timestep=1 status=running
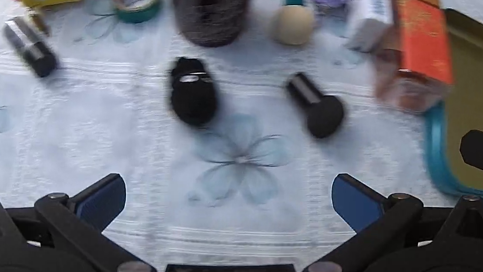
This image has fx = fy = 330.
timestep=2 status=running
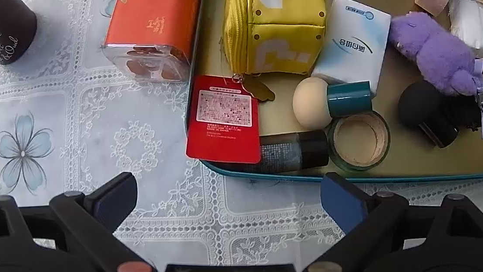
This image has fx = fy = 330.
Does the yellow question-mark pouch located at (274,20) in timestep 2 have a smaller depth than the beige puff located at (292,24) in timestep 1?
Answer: Yes.
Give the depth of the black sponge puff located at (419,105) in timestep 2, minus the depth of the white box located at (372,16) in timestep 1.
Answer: -4.7 cm.
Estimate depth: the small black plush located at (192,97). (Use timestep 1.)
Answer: Roughly 24.0 cm.
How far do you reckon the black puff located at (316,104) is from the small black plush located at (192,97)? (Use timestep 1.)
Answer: Roughly 9.7 cm.
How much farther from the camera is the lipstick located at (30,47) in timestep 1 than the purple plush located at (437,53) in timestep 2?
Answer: 4.0 cm.
